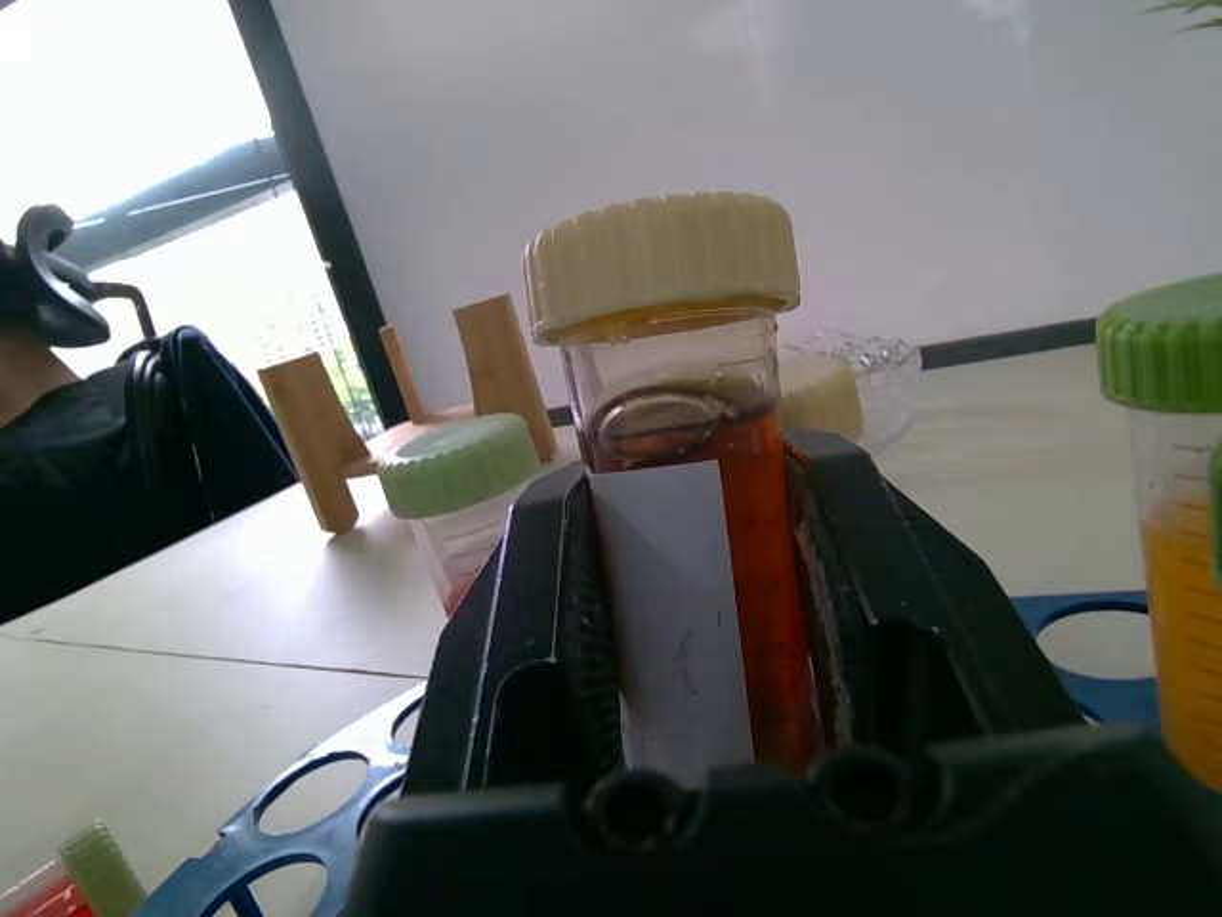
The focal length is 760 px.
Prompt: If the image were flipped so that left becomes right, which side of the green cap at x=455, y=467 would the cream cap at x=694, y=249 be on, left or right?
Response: Left

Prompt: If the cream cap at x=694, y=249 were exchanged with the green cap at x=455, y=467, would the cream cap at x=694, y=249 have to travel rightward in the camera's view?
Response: No

